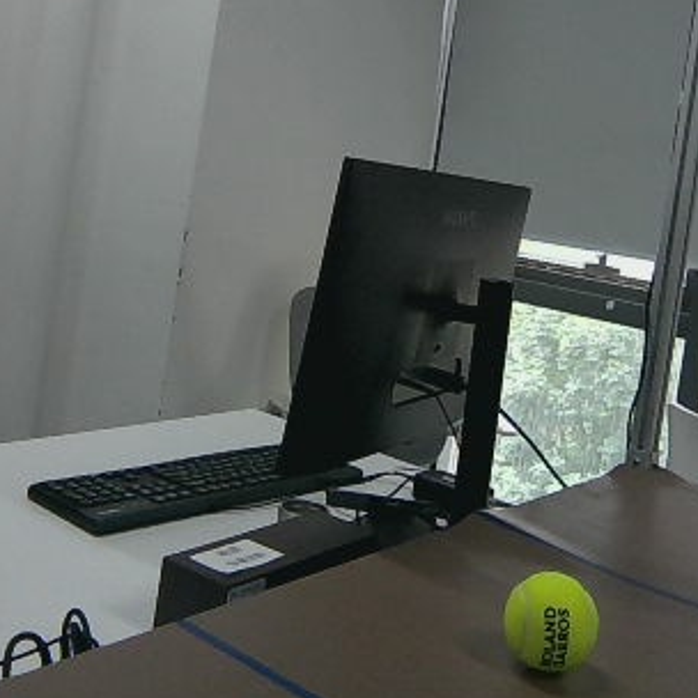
the fuzzy yellow-green ball aperture needed: 2.7 inches
depth reading for the fuzzy yellow-green ball: 29.9 inches
